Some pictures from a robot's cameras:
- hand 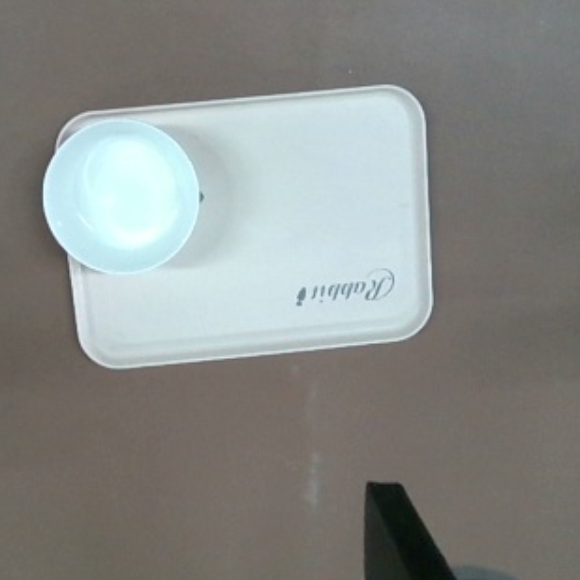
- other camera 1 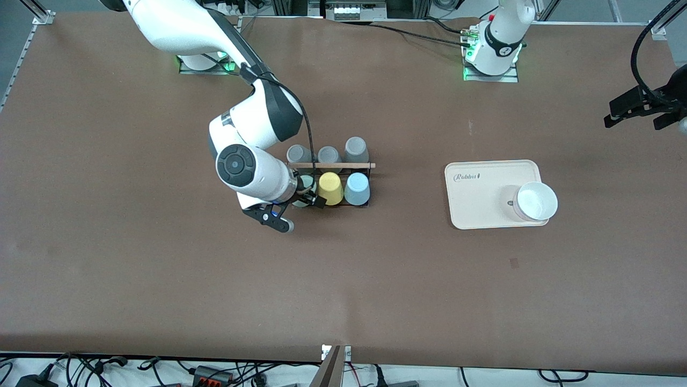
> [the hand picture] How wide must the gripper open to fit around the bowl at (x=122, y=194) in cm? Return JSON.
{"estimate_cm": 12.0}
